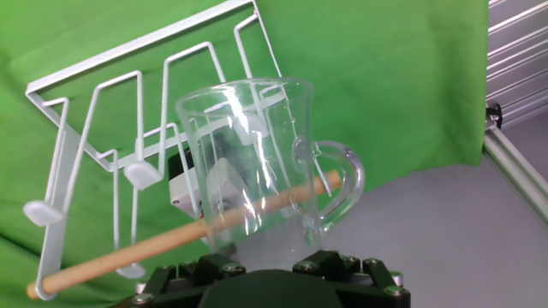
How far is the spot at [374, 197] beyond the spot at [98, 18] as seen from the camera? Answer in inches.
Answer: ~17.4 in
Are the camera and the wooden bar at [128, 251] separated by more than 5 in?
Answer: Yes
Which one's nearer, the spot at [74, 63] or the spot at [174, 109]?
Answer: The spot at [74, 63]
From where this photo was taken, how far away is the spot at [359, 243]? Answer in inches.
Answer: ~29.5 in
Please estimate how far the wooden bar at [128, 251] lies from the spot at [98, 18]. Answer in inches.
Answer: ~7.9 in
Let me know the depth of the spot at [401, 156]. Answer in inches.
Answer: ~23.1 in
